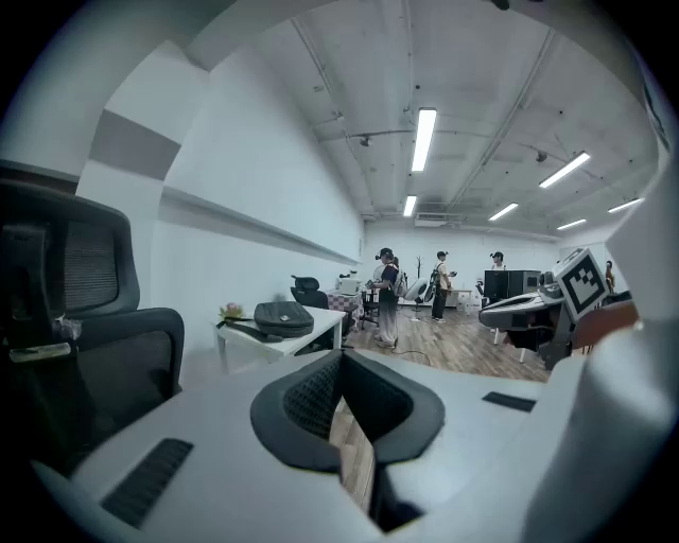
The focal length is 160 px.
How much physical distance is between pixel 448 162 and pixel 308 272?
137.49 inches

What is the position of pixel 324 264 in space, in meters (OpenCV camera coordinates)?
(-0.276, -0.122, 2.809)

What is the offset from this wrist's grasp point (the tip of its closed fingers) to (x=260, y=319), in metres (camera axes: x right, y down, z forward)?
(-0.409, 0.192, 0.635)

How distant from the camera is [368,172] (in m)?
3.107

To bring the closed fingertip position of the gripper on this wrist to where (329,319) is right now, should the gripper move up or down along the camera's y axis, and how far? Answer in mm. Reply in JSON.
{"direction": "down", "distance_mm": 287}

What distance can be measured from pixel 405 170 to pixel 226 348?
3992 millimetres

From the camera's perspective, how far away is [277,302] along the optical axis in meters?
1.077

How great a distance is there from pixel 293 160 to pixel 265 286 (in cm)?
138.2

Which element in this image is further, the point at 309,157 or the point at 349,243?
the point at 349,243

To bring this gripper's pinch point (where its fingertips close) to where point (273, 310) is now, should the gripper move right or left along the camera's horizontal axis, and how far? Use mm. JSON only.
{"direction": "left", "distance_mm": 442}

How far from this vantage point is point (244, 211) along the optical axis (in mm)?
1021

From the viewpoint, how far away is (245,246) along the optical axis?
48.04 inches

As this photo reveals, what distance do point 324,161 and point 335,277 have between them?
2.233 meters

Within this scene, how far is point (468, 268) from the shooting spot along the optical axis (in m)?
4.336

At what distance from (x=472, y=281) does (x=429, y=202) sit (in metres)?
2.867

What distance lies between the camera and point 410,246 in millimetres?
4995

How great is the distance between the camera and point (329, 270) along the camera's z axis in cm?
306.4

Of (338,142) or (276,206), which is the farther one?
(338,142)

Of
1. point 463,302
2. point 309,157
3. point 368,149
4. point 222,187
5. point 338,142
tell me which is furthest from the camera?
point 463,302

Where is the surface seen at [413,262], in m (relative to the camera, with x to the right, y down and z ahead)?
(2.376, -0.293, 4.896)

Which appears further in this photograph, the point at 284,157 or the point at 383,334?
the point at 383,334

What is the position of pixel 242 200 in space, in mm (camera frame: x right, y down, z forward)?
(-696, -507, 990)

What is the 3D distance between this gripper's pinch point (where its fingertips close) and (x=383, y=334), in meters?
2.417

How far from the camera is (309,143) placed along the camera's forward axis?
1.760 meters

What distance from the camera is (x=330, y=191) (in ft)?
8.337

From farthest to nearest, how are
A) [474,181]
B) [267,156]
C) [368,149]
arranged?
[474,181] → [368,149] → [267,156]

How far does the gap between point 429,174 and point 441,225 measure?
225.0 cm
